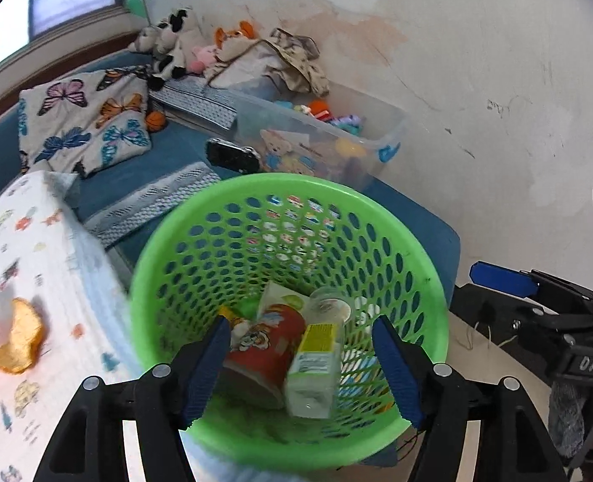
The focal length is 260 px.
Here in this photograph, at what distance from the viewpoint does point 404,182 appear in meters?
0.77

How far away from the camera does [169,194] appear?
652 mm

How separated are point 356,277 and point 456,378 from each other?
0.26m

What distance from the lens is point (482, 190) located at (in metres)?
0.61

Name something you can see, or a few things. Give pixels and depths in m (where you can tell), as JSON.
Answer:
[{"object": "clear bottle", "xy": [315, 371]}, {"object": "red snack packet", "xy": [271, 350], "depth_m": 0.244}, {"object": "patterned blanket", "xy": [27, 262]}, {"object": "green basket", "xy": [216, 228], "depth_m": 0.263}]

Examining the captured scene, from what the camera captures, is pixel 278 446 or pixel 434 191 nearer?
pixel 278 446

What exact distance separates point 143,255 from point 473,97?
0.77 m

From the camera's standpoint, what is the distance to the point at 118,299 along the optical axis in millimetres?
171

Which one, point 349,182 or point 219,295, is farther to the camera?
point 349,182

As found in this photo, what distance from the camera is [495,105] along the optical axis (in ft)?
1.50

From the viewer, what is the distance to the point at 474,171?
1.973 ft

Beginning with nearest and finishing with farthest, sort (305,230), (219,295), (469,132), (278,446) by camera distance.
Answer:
(278,446)
(305,230)
(219,295)
(469,132)

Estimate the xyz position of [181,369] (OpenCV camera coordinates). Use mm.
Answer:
(-39, 43, 74)

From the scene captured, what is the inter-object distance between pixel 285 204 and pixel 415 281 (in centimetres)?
16.1

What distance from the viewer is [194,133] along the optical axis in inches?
34.46

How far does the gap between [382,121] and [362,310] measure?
60.3cm

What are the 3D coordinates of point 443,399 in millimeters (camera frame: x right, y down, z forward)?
(43, 46, 56)

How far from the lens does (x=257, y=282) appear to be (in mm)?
387
